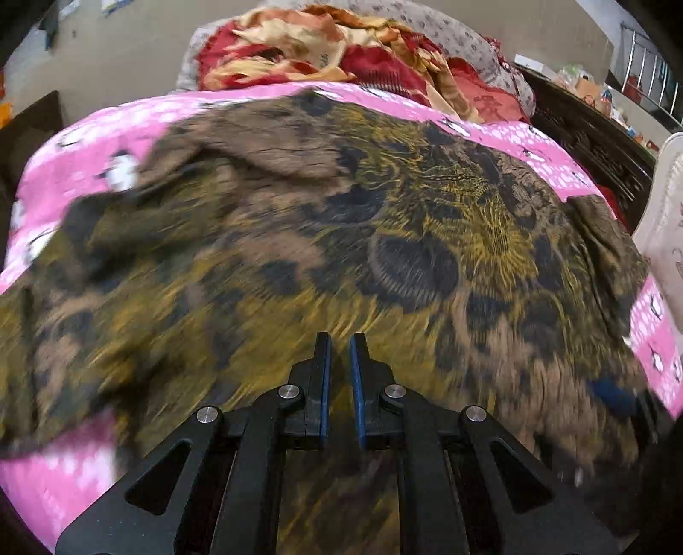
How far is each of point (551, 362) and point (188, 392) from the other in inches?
8.79

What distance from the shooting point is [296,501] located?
8.3 centimetres

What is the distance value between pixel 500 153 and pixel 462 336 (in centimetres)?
23.0

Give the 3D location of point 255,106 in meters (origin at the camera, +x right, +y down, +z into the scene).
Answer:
(-0.067, -0.140, 0.172)

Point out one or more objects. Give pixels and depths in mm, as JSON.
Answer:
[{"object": "cloth", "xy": [384, 222], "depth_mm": 163}]

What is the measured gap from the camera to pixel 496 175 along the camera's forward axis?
20.6cm

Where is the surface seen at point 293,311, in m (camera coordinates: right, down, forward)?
(-0.023, 0.016, 0.134)

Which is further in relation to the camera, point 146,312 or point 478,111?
point 478,111

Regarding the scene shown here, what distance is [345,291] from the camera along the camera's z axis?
147 millimetres

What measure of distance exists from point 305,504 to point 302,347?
77 mm

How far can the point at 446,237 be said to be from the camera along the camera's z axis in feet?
0.55

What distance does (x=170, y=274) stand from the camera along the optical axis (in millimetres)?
121

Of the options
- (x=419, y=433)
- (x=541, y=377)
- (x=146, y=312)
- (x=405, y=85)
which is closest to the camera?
(x=419, y=433)

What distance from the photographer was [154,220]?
0.13m

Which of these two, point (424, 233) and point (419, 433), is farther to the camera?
point (424, 233)

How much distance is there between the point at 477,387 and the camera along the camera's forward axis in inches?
4.73

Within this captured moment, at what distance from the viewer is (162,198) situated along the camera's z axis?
135 millimetres

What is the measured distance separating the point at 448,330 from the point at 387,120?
0.611 feet
